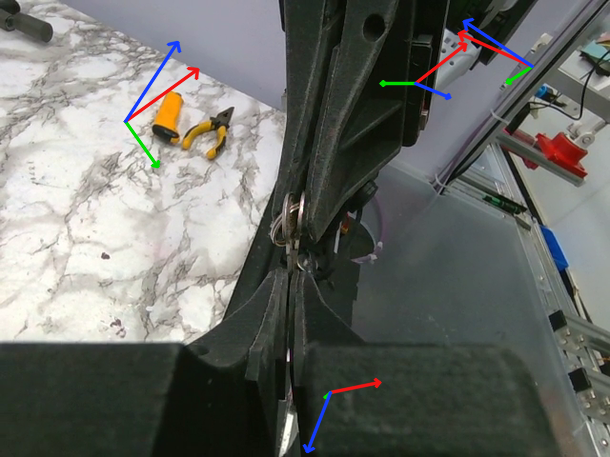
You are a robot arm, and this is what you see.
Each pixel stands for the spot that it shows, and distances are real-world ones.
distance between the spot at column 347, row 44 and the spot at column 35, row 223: 15 inches
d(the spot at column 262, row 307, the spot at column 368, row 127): 4 inches
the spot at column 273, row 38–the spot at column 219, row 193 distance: 13 inches
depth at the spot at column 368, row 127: 6 inches
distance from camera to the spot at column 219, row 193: 21 inches
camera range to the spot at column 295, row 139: 6 inches
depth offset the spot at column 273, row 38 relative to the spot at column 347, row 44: 21 inches
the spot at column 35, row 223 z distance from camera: 15 inches
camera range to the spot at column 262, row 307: 4 inches
